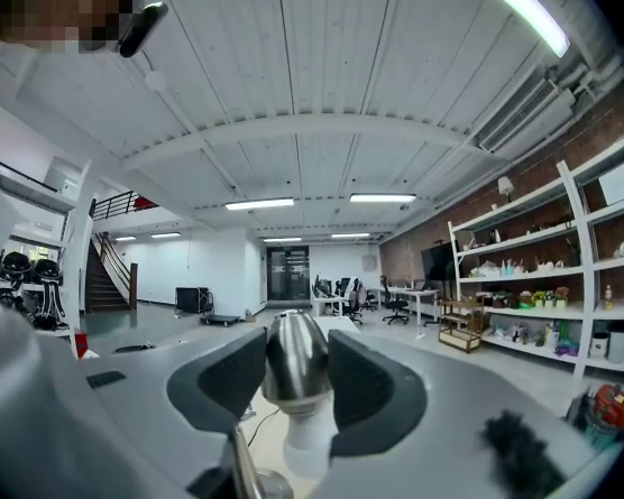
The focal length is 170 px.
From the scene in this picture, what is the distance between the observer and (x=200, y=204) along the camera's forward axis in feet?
11.36

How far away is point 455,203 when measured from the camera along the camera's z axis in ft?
10.03

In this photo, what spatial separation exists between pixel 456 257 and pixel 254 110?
363.7 cm

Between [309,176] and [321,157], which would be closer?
[321,157]

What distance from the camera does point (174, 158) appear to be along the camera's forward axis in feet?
6.13

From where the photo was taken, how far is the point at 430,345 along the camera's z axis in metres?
2.26

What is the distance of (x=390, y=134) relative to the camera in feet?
5.31

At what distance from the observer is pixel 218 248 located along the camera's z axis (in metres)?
4.50

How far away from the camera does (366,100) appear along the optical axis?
1.40 m

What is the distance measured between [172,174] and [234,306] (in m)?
3.65

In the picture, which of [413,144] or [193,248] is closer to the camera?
[413,144]

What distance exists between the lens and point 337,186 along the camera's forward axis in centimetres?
322.6

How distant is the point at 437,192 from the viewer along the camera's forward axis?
3.40 meters

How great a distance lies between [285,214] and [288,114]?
2970 millimetres

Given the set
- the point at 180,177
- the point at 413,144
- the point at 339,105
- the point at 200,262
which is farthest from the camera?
the point at 200,262

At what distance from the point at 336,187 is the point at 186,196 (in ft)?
10.49

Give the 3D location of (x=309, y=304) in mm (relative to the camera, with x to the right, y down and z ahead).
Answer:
(-77, 1725, 5146)

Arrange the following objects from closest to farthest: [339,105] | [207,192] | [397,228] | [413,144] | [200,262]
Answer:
[339,105]
[413,144]
[207,192]
[200,262]
[397,228]

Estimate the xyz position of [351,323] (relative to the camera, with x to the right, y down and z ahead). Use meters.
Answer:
(0.394, 0.722, 1.563)

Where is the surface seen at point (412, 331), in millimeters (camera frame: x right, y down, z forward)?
(2118, 1704, 3087)

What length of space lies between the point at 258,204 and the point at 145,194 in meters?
2.16

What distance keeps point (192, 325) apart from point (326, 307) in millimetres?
3583

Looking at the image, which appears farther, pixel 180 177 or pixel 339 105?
pixel 180 177
